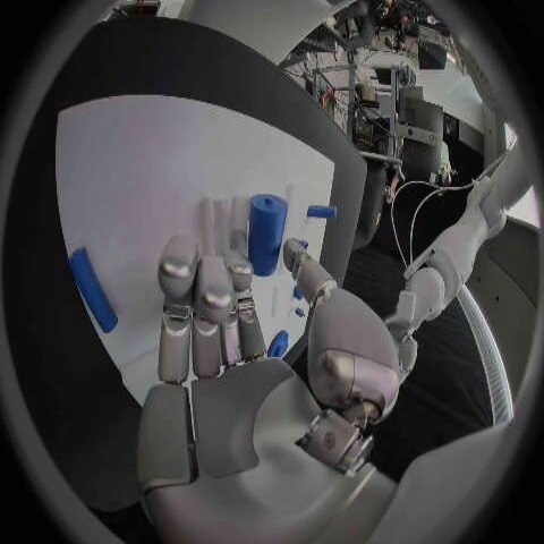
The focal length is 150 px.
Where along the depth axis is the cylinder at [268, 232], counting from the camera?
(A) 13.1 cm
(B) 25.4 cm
(A) 13.1 cm
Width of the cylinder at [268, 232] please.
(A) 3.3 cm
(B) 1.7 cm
(A) 3.3 cm
